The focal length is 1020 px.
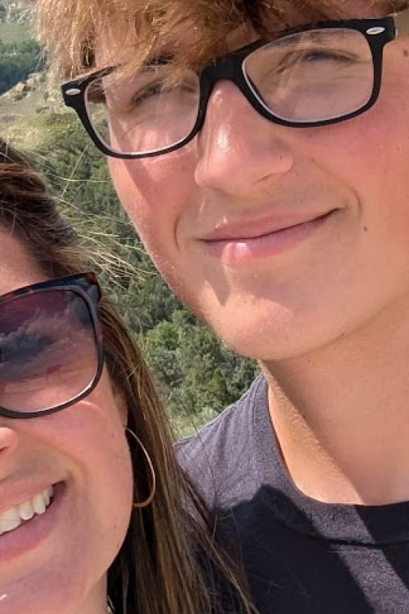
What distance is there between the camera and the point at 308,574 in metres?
1.90

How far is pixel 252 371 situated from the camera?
11730 mm

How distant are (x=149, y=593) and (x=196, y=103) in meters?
0.97

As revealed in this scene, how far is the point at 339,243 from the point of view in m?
1.77

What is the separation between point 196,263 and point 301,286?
225mm

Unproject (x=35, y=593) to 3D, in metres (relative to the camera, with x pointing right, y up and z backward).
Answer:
(-0.26, -0.45, -1.60)

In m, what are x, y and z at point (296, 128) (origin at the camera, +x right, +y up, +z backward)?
(0.15, 0.30, -1.71)

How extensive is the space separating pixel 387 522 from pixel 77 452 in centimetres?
58

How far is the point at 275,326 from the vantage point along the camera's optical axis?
5.89 ft

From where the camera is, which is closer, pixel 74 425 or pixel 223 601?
pixel 74 425

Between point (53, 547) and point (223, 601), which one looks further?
point (223, 601)

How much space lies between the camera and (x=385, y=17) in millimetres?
1737

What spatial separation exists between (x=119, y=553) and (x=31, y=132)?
44.0 inches

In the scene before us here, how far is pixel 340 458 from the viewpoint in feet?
6.44

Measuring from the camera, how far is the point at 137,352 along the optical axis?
77.9 inches

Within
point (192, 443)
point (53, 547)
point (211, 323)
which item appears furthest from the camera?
point (192, 443)

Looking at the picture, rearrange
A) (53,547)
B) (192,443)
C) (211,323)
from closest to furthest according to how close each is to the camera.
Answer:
(53,547) < (211,323) < (192,443)

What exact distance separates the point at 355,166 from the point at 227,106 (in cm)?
24

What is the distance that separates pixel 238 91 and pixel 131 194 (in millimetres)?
345

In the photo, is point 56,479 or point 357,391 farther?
point 357,391

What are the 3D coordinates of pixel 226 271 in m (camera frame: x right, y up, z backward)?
(0.04, 0.06, -1.84)

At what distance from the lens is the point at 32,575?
5.24 ft

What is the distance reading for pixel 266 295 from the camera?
5.94 feet
